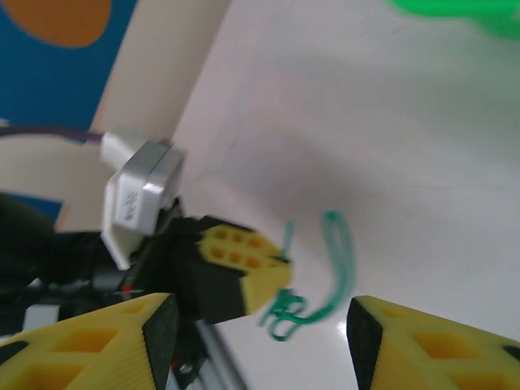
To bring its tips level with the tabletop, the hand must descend 7 inches.
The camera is 10 inches above the tabletop.
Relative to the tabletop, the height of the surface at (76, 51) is 7 inches.
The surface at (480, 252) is 0 inches above the tabletop.
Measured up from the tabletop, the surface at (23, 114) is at 9 inches.
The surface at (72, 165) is 5 inches above the tabletop.
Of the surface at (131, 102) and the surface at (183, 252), the surface at (183, 252) is higher.
